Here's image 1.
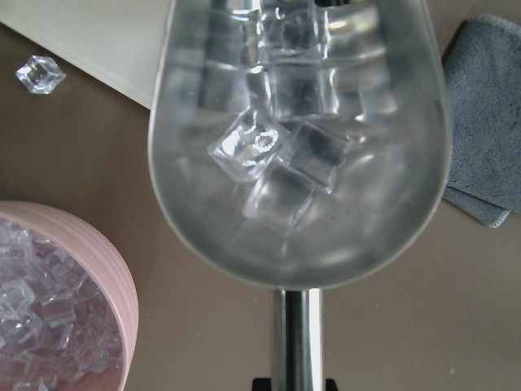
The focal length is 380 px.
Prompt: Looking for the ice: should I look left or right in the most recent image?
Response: Left.

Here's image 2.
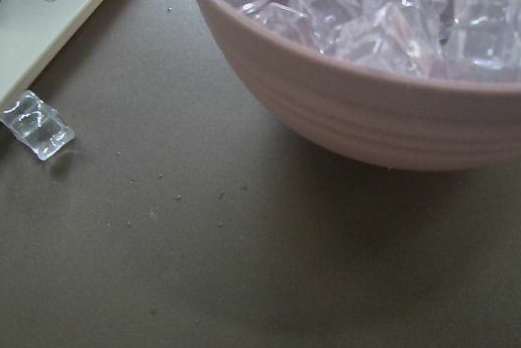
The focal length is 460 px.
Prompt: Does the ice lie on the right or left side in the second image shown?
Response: Left.

